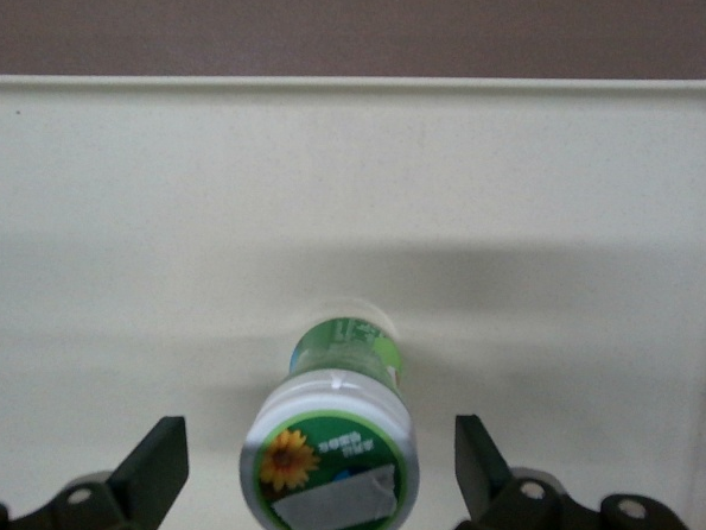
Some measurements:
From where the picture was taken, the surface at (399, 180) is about 7.9 in away.
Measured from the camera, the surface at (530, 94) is 7.5 in away.
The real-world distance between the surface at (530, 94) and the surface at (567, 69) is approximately 0.7 in.
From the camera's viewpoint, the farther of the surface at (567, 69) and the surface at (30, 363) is the surface at (30, 363).
